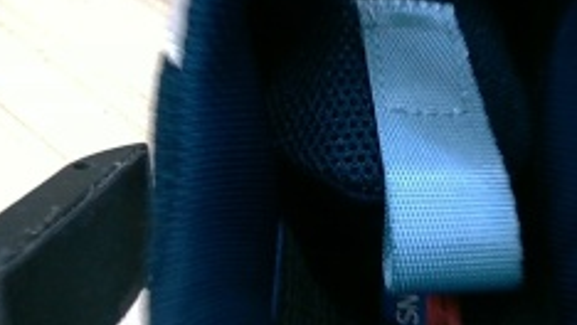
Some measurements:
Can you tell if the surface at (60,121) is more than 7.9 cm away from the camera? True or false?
true
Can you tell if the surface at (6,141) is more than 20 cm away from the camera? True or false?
false
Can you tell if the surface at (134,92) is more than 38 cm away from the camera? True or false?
false
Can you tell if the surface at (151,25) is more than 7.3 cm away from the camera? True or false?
true
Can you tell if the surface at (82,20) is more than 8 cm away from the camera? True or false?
true
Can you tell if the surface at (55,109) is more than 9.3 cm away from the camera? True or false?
true
